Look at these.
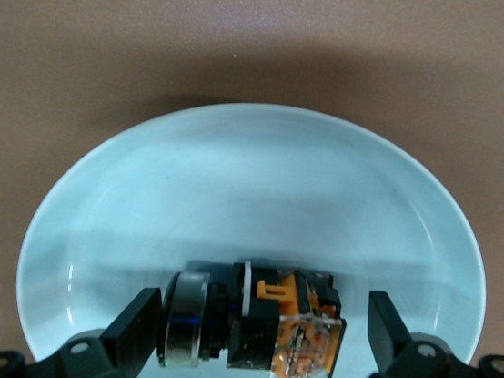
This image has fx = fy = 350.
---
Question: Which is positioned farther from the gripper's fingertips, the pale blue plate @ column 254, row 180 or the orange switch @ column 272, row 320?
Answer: pale blue plate

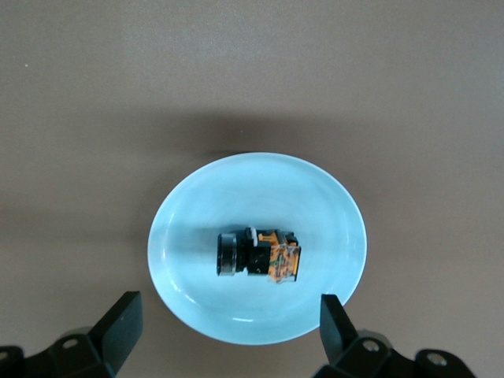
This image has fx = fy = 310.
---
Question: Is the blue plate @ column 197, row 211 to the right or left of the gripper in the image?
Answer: left

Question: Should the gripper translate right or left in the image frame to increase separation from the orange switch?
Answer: left

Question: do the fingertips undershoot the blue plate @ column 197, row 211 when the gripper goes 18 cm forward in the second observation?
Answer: No

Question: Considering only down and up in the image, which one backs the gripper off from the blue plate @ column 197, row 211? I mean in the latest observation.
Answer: down

